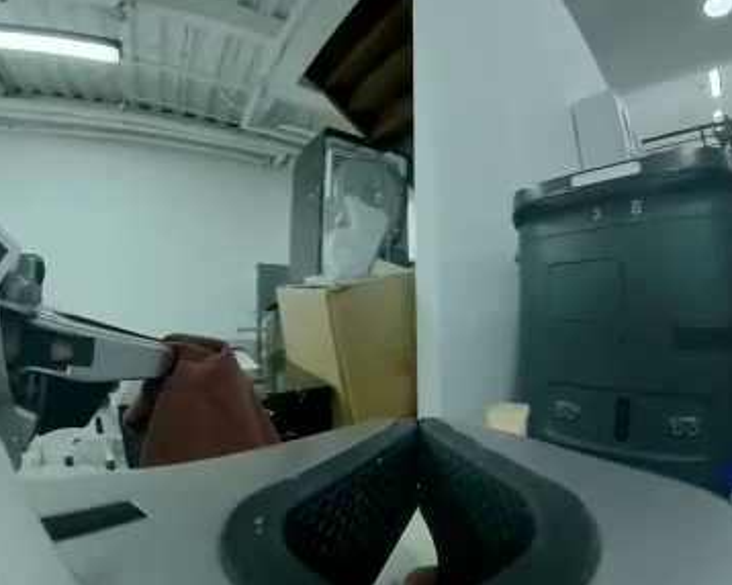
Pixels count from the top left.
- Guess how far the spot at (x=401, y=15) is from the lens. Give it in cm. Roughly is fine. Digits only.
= 138
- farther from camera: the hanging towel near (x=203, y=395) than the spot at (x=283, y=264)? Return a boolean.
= False
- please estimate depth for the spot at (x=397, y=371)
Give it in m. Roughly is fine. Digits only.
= 0.86
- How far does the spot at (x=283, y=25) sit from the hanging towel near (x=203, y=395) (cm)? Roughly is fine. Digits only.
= 240
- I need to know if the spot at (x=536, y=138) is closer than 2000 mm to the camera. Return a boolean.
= True
